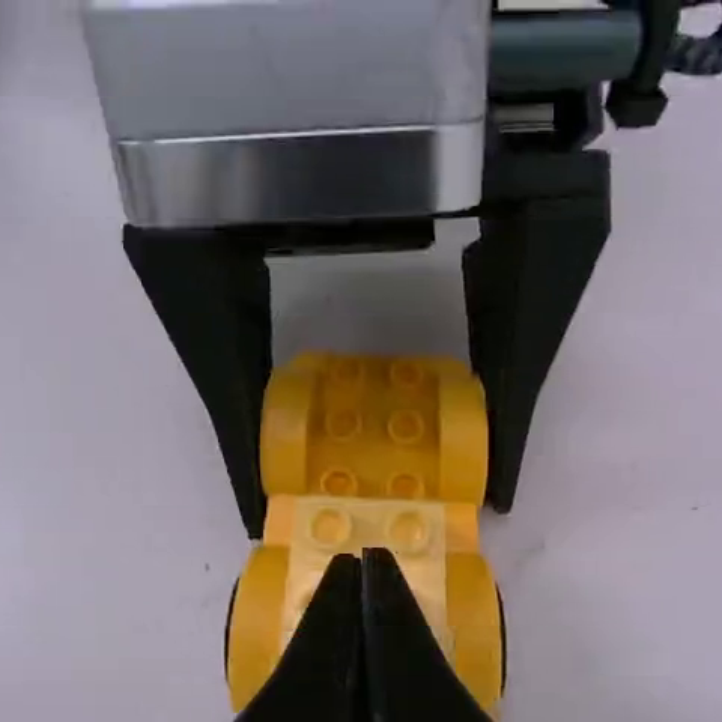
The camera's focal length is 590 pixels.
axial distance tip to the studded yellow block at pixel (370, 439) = 5 cm
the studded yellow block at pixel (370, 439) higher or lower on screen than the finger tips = higher
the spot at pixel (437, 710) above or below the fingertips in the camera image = below
